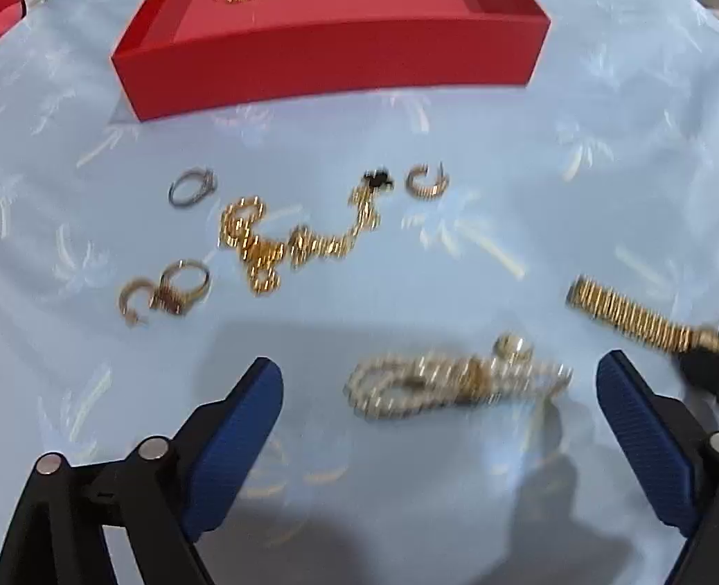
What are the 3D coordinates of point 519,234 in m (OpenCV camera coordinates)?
(0.067, -0.024, 0.168)

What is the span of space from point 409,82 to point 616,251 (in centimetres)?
14.4

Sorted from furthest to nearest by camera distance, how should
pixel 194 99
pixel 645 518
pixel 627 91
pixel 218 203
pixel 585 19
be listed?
pixel 585 19
pixel 627 91
pixel 194 99
pixel 218 203
pixel 645 518

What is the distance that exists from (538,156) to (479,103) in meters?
0.050

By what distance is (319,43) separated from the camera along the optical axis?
0.187 metres

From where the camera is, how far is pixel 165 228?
0.572 feet

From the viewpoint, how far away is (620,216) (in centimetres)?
17.2

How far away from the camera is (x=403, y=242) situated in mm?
168

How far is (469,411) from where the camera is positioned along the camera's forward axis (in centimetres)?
13.3

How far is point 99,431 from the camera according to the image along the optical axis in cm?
12.9

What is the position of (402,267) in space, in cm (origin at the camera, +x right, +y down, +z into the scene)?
(1.6, -0.9, 16.2)

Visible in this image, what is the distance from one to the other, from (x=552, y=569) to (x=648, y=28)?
1.365ft

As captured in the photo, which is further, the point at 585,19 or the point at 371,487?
the point at 585,19

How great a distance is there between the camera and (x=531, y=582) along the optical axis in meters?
0.102

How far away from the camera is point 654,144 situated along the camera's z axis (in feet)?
0.655

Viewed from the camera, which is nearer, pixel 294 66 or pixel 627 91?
pixel 294 66

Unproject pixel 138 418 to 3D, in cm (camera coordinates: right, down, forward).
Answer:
(-8.0, 4.6, 13.2)

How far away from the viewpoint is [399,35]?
18.6 cm

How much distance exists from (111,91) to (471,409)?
0.953 feet

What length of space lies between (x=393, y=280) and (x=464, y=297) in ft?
0.089

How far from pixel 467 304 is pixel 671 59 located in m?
0.327

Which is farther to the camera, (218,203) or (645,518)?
(218,203)

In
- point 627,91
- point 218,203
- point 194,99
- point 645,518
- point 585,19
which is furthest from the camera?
point 585,19
